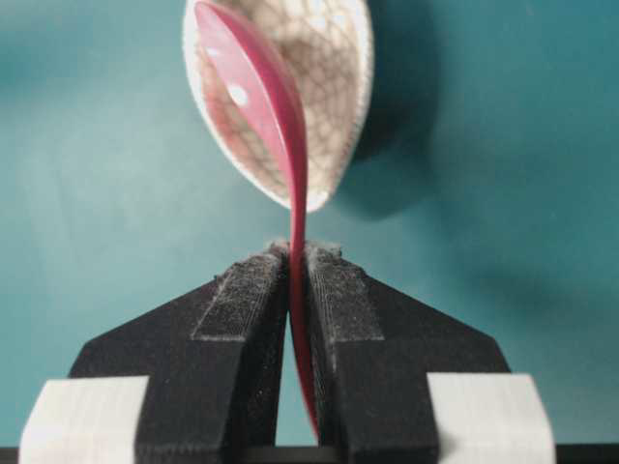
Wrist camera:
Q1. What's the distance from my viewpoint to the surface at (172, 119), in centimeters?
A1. That's 25.0 cm.

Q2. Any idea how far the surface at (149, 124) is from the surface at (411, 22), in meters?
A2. I'd say 0.110 m.

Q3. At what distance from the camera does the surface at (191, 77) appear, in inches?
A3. Maybe 8.5 in.

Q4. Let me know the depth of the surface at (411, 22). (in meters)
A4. The surface at (411, 22) sits about 0.214 m away.

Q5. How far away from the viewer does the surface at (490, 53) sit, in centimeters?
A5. Around 20.5 cm.

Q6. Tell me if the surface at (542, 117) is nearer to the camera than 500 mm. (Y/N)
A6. Y

